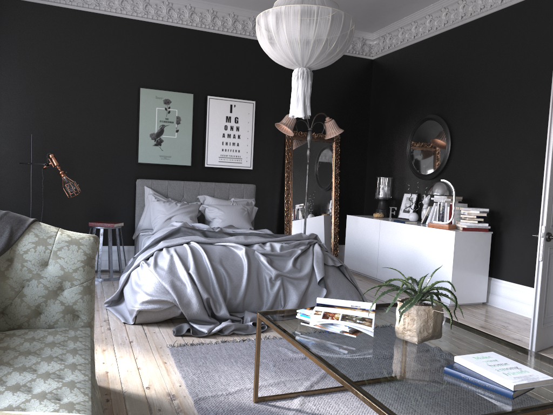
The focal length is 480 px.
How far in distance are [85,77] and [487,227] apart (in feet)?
18.2

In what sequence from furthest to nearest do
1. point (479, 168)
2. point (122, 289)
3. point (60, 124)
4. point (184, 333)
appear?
point (60, 124) → point (479, 168) → point (122, 289) → point (184, 333)

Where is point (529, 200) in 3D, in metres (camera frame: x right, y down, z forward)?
(2.80, -0.19, 5.30)

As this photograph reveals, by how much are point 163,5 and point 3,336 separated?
558 centimetres

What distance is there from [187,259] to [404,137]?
4302 millimetres

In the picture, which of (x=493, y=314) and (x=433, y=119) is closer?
(x=493, y=314)

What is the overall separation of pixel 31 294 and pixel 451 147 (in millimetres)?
5420

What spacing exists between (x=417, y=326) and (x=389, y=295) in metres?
3.76

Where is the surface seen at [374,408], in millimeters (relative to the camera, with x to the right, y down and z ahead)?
(351, 686, 1714)

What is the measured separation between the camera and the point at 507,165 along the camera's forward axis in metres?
5.58

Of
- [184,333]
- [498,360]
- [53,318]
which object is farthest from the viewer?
[184,333]

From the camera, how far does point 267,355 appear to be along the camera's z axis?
3.67 meters

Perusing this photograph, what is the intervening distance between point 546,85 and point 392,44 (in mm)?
3004

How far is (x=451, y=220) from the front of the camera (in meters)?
5.71

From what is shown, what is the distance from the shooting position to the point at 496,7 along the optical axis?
5.74 metres

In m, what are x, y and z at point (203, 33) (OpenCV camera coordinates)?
(-1.07, -2.71, 7.08)

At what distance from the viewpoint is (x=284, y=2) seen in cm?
354

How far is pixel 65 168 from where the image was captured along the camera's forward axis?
6529mm

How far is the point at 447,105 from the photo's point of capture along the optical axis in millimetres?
6515

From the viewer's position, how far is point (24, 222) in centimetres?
285

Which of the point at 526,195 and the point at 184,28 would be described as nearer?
the point at 526,195

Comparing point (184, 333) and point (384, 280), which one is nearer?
point (184, 333)

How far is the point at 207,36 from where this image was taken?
7.11 meters
